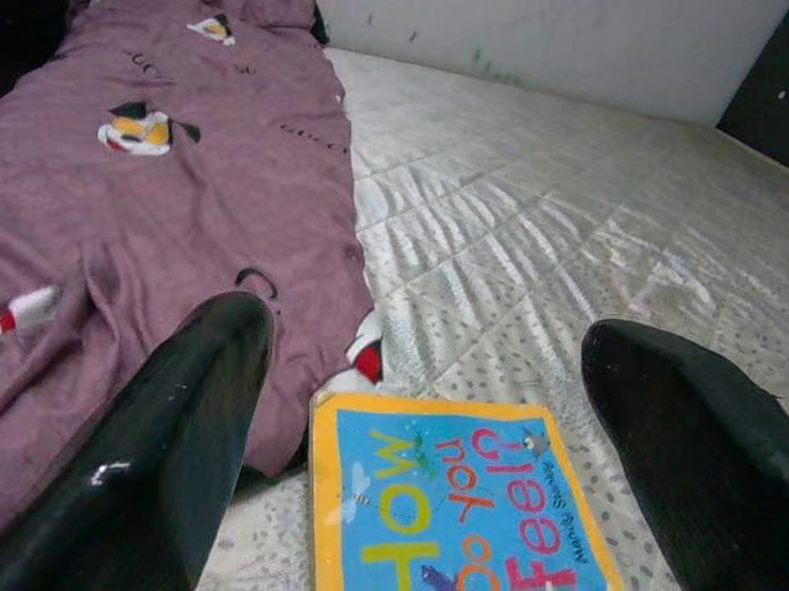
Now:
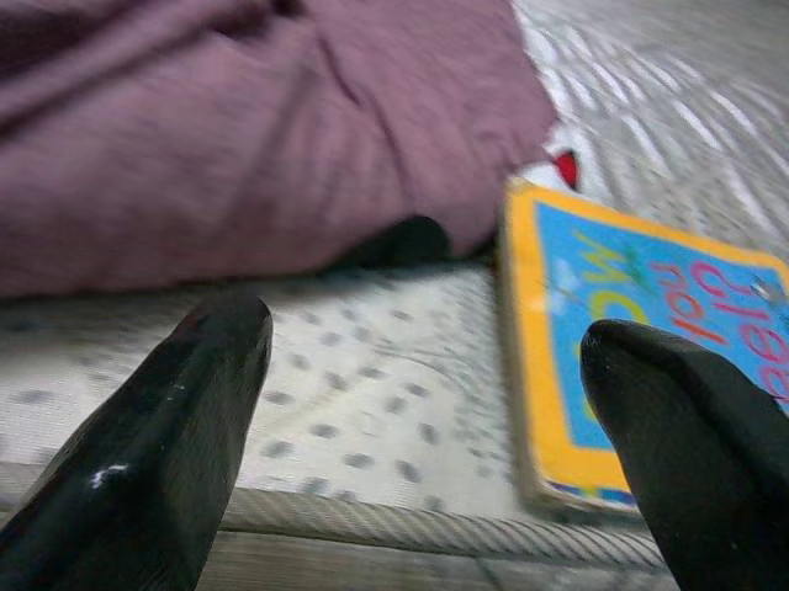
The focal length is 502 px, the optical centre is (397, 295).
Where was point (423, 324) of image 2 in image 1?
[245, 548]
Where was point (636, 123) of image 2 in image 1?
[453, 270]
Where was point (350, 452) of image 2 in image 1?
out of view
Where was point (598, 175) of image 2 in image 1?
[412, 342]
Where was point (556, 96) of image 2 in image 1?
[382, 259]
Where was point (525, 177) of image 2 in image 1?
[329, 389]
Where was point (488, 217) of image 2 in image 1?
[294, 440]
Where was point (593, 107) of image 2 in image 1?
[415, 262]
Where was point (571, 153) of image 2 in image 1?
[376, 343]
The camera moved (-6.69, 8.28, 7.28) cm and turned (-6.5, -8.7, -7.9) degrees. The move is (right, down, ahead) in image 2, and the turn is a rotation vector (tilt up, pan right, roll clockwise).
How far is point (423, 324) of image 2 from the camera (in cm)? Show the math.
Same point in image 1: (245, 548)
Lens distortion: small
Without the rotation = (245, 548) rotated by (6.5, 8.7, 7.9) degrees = (303, 457)
Shift in y = 457 − 324 = 133 px
Pixels from centre = 457 − 295 = 162 px
Depth = (focal length × move down − pixels from centre × move ahead) / shift = (502 × 8.28 − 162 × 7.28) / 133 = (4156.56 − 1179.36) / 133 = 2977.2 / 133 = 22.4 cm
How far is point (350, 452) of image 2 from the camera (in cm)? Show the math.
Same point in image 1: out of view, so can't triangulate
Estimated depth ≈ 16.9 cm
